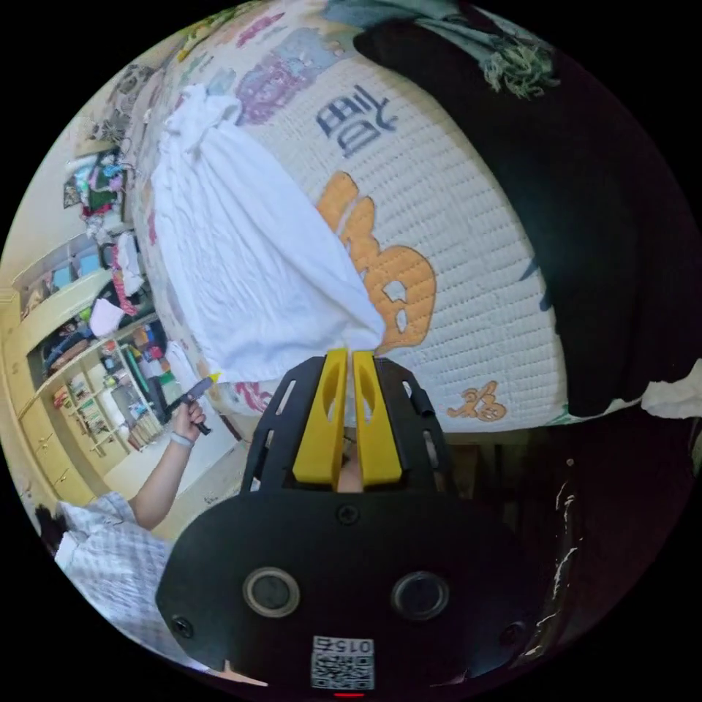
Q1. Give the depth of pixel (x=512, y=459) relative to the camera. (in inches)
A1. ~26 in.

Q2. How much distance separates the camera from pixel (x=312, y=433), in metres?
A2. ~0.07 m.

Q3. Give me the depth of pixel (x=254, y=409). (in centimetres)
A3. ~46 cm.

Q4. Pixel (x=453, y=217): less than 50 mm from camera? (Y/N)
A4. N.

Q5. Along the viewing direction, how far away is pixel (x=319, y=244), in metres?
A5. ~0.17 m.

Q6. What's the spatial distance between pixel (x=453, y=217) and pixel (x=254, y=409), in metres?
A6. ~0.51 m.

